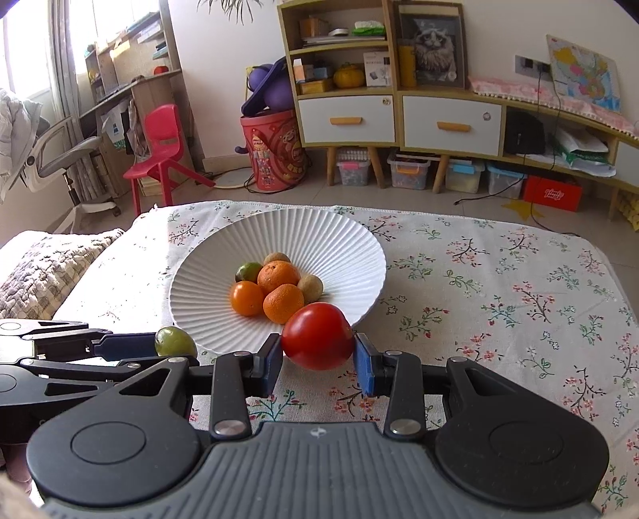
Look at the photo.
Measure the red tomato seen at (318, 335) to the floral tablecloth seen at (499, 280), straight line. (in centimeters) 25.6 cm
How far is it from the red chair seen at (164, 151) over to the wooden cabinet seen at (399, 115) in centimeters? 114.7 cm
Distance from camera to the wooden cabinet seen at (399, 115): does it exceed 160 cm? nope
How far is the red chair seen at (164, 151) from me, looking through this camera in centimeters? 130.0 cm
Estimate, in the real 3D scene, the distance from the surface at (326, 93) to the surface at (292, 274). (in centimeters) 94.9 cm
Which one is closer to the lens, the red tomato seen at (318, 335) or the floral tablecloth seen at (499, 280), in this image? the red tomato
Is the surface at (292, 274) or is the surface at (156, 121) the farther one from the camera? the surface at (156, 121)
